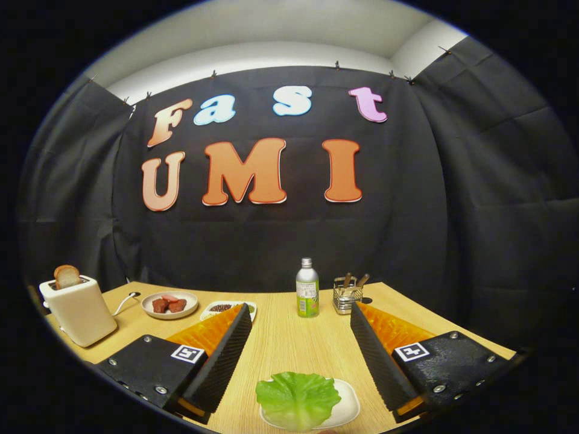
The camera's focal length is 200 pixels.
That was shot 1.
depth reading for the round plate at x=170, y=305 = 49.6 cm
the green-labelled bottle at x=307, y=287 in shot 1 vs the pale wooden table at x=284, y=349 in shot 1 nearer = The pale wooden table
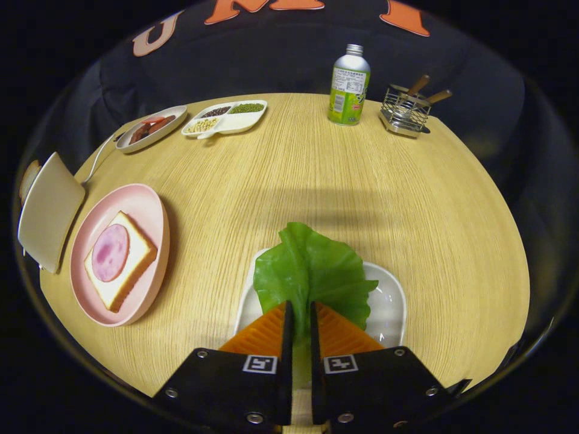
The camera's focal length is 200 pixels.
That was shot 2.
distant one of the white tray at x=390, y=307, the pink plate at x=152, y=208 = The pink plate
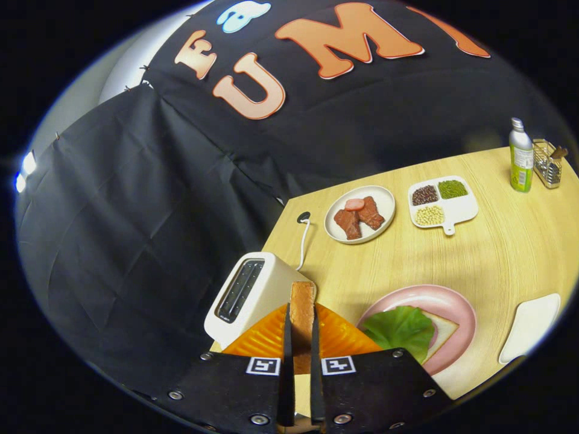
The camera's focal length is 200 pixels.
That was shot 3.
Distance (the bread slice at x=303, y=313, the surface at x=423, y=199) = 44.7 cm
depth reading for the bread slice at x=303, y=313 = 11.4 cm
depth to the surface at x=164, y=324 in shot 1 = 39.7 cm
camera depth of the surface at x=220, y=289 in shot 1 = 83.2 cm
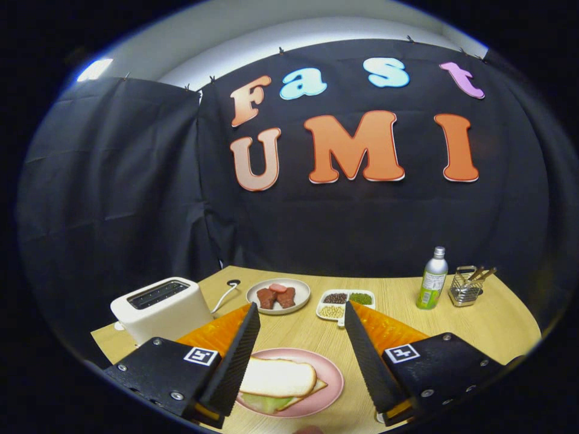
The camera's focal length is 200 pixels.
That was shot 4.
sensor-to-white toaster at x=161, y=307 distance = 26.9 cm
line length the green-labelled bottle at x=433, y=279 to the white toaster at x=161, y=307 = 60.1 cm
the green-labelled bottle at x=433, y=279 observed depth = 37.3 cm
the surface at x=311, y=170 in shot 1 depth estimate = 82.0 cm
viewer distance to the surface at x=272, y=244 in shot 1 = 82.2 cm
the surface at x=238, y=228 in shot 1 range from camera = 83.4 cm
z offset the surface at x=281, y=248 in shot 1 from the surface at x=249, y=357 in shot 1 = 50.8 cm
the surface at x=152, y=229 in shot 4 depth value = 87.8 cm
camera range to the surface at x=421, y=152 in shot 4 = 58.4 cm
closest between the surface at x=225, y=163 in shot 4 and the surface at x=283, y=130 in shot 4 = The surface at x=283, y=130 in shot 4
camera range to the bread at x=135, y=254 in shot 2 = 16.7 cm
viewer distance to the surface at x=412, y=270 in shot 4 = 66.3 cm
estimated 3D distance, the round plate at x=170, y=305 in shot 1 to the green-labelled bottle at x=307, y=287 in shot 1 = 45.2 cm
